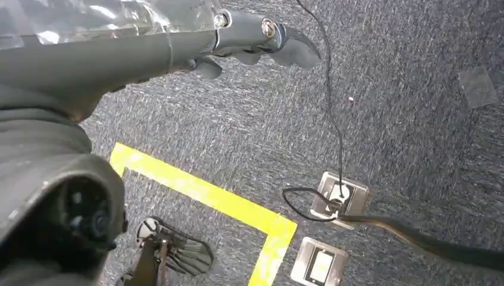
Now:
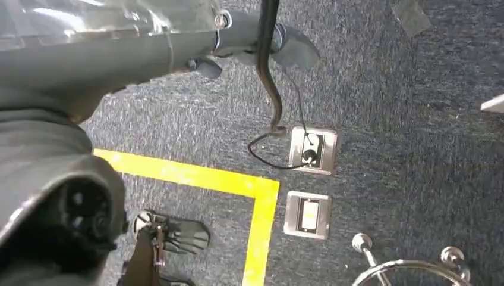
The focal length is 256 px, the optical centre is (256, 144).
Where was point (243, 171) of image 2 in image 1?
[262, 204]
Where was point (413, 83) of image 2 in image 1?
[464, 157]
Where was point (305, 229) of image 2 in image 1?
[313, 279]
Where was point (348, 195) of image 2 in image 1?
[366, 257]
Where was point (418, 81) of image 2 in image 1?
[469, 157]
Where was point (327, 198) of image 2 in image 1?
[344, 254]
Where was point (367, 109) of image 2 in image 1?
[407, 172]
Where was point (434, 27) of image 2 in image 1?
[501, 103]
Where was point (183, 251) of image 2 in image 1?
[182, 269]
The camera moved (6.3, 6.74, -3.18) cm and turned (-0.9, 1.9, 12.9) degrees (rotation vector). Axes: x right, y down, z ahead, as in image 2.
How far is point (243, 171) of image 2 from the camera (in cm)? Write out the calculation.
In image 1: (262, 204)
Lens distortion: small
With the camera's turn undone = (262, 204) rotated by (0.9, -1.9, -12.9) degrees = (266, 198)
Disparity in y = 198 - 171 = 27 px
Pixels from centre = 198 - 144 = 54 px
Depth = (focal length · move down - pixels from centre · move ahead) / disparity = (256 · 6.74 - 54 · (-3.18)) / 27 = (1725.44 - (-171.72)) / 27 = 1897.16 / 27 = 70.3 cm
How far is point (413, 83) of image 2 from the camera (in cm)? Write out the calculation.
In image 1: (464, 157)
Lens distortion: small
With the camera's turn undone = (464, 157) rotated by (0.9, -1.9, -12.9) degrees = (448, 108)
Disparity in x = 448 - 413 = 35 px
Pixels from centre = 448 - 256 = 192 px
Depth = (focal length · move right - pixels from centre · move ahead) / disparity = (256 · 6.3 - 192 · (-3.18)) / 35 = (1612.8 - (-610.56)) / 35 = 2223.36 / 35 = 63.5 cm
